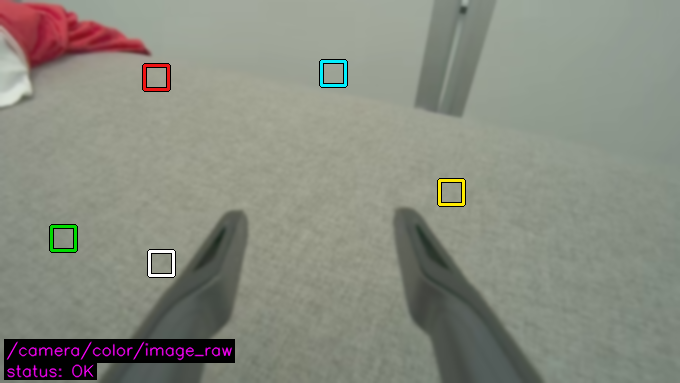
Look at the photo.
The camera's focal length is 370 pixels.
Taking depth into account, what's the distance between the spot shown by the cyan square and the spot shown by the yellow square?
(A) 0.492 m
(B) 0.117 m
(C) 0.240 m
A
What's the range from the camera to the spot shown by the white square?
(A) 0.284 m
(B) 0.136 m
B
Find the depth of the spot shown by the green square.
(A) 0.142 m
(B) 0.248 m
A
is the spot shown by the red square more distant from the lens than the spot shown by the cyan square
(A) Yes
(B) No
B
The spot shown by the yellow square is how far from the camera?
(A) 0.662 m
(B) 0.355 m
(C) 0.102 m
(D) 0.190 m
D
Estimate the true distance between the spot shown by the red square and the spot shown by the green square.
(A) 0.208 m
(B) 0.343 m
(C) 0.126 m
A
